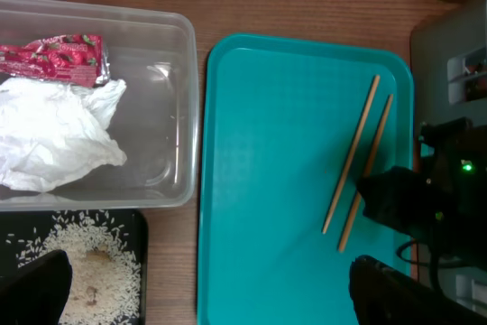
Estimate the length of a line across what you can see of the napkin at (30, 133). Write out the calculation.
Physical size ≈ 12.3 cm
Opposite edges: (30, 78), (30, 190)
Apparent size = 190 - 78 = 112 px
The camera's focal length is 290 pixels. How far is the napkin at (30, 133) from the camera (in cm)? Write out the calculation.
Depth = focal length * physical size / apparent size = 290 * 12.3 / 112 = 31.8 cm
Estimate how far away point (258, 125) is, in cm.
39.8
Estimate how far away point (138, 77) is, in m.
0.371
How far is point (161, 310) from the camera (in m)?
0.371
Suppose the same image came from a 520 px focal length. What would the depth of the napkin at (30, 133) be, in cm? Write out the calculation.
Depth = focal length * physical size / apparent size = 520 * 12.3 / 112 = 57.1 cm
